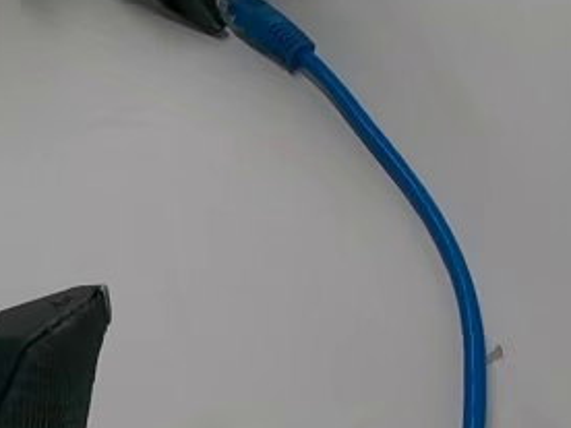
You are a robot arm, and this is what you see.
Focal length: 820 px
Q: Looking at this photo, what's the depth of the point at (429, 228)? Use inches. No need to be exact. Just the number.
A: 8
Q: Looking at this photo, what's the depth of the point at (236, 402)? Use inches. No need to be exact. Just the number.
A: 7
Q: Looking at this photo, what's the depth of the point at (435, 218)? Use inches. No need to be exact. Just the number.
A: 8
Q: Looking at this photo, what's the depth of the point at (127, 108)? Use inches. No need to be exact. Just the number.
A: 9
